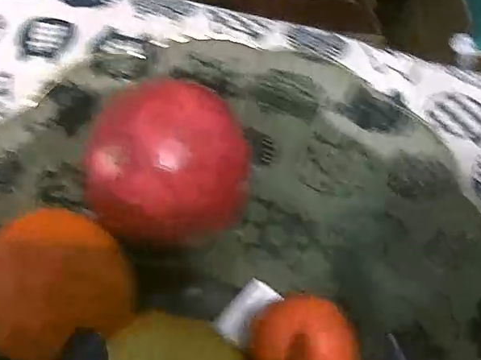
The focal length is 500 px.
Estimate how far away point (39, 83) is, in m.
0.264
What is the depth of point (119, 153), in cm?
18.8
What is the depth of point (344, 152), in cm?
26.9
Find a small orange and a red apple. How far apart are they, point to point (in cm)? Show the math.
Small orange: at (52, 275), depth: about 17.2 cm
Red apple: at (169, 159), depth: about 18.7 cm
Difference in the image plane: about 6.0 cm
Depth difference = 18.7 - 17.2 = 1.5 cm
Distance = sqrt(difference in the image plane^2 + depth difference^2) = sqrt(6.0^2 + 1.5^2) = 6.2 cm
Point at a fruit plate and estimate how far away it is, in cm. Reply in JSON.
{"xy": [361, 213], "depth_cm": 25.5}
